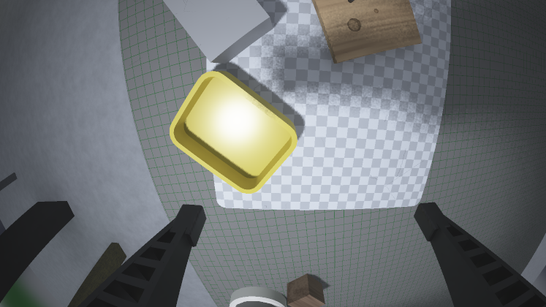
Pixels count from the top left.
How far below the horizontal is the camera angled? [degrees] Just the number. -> 69
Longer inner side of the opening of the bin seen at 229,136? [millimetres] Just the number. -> 88
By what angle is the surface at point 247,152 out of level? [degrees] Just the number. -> 0
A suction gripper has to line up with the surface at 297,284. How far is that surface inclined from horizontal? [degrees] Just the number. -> 90
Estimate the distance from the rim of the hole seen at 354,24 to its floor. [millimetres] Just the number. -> 8
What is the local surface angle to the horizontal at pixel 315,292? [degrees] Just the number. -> 90
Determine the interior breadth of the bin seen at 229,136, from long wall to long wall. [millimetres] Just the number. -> 66
